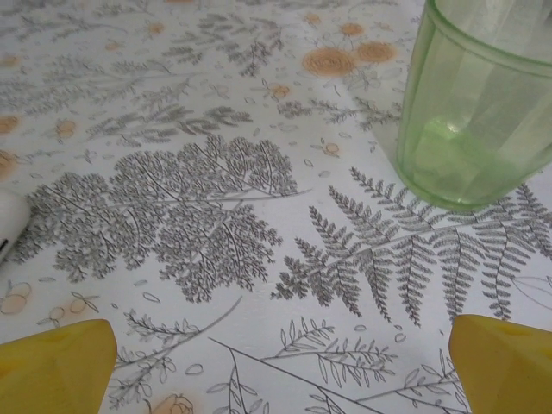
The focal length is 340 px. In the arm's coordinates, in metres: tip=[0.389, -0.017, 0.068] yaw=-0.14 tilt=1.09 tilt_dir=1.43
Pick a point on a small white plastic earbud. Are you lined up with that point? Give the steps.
Small white plastic earbud: pixel (14, 207)
Spot straight below the gripper: (283, 375)
Offset right in the picture ≈ -0.133 m
Offset up in the picture ≈ 0.074 m
Picture right, in the arm's axes = (cos(yaw), sin(yaw)) = (cos(-0.14), sin(-0.14)) = (0.990, -0.140)
Picture up, in the arm's axes = (-sin(yaw), cos(yaw)) = (0.140, 0.990)
Move = offset right * picture right + offset up * picture up = -0.133 * (0.990, -0.140) + 0.074 * (0.140, 0.990) = (-0.121, 0.092) m
New position = tip + move = (0.389, -0.017) + (-0.121, 0.092) = (0.268, 0.075) m
Distance to move = sqrt((-0.121)^2 + 0.092^2) = 0.152 m
Lined up (within 0.02 m)? 0.152 >= 0.02, so no
